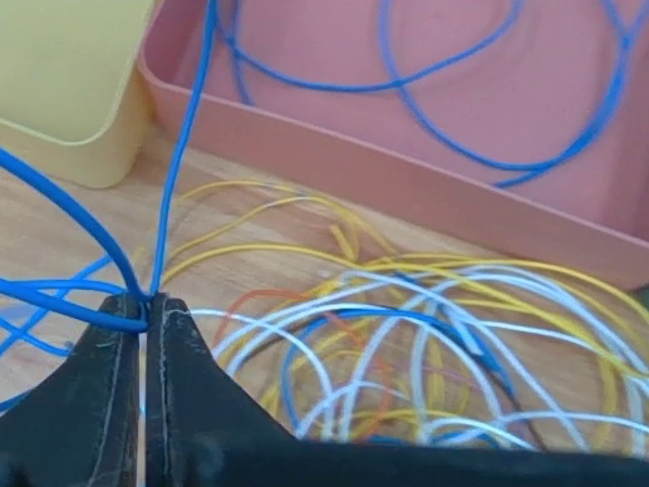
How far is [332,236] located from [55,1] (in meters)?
0.163

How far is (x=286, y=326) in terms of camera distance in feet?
1.061

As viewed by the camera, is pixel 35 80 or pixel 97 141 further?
pixel 35 80

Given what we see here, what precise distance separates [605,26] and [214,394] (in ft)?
1.043

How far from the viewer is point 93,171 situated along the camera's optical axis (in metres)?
0.306

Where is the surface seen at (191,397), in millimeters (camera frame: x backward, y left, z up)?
(-94, 16, -18)

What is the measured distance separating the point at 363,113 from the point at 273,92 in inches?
1.52

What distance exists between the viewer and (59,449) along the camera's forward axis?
7.6cm

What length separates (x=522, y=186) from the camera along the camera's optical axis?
34.7 cm

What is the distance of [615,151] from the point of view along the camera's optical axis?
0.353 meters

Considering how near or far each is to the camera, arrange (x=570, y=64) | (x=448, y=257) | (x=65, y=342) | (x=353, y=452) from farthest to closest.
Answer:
1. (x=570, y=64)
2. (x=448, y=257)
3. (x=65, y=342)
4. (x=353, y=452)

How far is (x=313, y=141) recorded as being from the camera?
0.955 feet

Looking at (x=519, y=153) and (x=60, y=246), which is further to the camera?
(x=519, y=153)

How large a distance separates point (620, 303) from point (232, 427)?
27.6 cm

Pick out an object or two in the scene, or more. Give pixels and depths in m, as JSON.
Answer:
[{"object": "red tray", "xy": [402, 186], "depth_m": 0.306}]

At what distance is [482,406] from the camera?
32.3 cm

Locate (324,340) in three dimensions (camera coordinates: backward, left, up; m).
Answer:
(-0.320, 0.002, -0.037)

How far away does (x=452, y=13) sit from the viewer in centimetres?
36.3
